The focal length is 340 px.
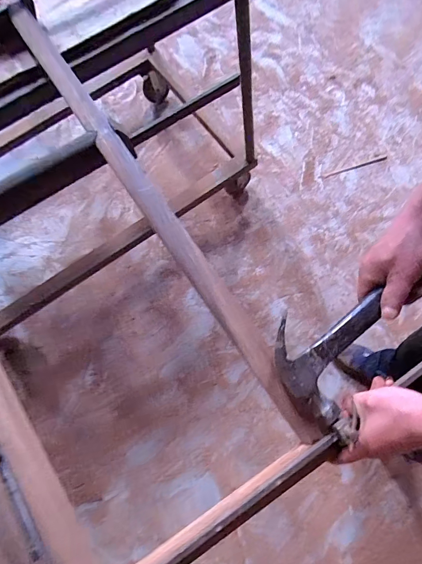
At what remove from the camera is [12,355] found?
1.202 metres

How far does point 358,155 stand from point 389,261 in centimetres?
120.0

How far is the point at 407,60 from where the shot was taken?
1.547 metres

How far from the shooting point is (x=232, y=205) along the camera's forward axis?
54.11 inches

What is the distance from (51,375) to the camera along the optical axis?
1.199 meters

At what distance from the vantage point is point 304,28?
1670mm

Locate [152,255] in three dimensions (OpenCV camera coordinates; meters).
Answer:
(-0.208, -0.084, 1.314)

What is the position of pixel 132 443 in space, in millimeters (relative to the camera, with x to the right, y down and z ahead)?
(-254, 538, 1095)

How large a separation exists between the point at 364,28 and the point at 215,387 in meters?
1.712

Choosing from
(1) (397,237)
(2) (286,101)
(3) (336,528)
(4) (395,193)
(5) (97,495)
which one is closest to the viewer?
(1) (397,237)

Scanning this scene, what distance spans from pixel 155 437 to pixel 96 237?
79.1cm

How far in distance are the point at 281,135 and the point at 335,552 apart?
1.518 m

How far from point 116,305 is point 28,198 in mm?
699

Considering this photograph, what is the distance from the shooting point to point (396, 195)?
4.251 ft

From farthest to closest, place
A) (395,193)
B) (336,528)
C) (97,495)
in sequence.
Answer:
(395,193), (97,495), (336,528)

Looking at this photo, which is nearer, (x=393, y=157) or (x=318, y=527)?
(x=318, y=527)

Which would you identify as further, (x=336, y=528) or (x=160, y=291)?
(x=160, y=291)

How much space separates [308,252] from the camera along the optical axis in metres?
1.272

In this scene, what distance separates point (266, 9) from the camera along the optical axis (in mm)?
1694

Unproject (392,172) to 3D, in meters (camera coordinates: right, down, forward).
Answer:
(0.716, -0.419, 1.340)

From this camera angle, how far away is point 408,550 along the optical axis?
2.892 ft

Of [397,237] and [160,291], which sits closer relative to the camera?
[397,237]

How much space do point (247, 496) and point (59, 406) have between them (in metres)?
0.992
